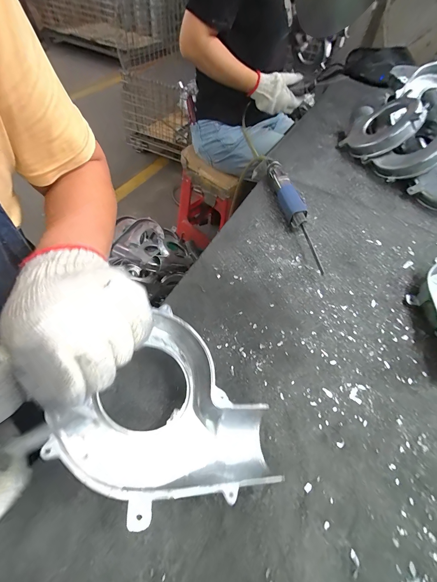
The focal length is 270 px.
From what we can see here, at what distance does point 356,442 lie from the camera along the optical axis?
0.910ft

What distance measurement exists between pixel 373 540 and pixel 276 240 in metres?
0.366

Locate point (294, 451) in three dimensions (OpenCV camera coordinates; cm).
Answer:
(7.5, 15.7, 26.7)

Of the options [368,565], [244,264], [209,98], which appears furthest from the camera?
[209,98]

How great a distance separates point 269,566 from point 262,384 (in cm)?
14.6

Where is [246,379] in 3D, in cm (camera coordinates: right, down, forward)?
(3.2, 10.0, 30.6)

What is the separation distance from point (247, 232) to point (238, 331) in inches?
7.41

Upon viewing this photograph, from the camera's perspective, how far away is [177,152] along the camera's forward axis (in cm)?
174.3

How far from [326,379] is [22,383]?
0.950 ft

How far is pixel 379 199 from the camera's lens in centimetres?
55.1

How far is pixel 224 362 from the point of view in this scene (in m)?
0.315

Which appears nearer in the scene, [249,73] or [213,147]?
[249,73]

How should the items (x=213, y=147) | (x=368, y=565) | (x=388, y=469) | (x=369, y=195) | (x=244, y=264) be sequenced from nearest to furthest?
(x=368, y=565) < (x=388, y=469) < (x=244, y=264) < (x=369, y=195) < (x=213, y=147)

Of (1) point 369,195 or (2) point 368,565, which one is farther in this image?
(1) point 369,195

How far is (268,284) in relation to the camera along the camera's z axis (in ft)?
1.273

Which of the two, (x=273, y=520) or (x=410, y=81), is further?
(x=410, y=81)

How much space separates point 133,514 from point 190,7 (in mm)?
962

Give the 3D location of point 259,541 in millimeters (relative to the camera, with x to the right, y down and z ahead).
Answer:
(34, 210, 227)

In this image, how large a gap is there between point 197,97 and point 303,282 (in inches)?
29.95

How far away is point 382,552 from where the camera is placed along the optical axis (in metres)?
0.230

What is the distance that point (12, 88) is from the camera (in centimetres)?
23.5

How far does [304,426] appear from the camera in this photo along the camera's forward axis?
282 millimetres

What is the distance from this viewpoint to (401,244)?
0.458m
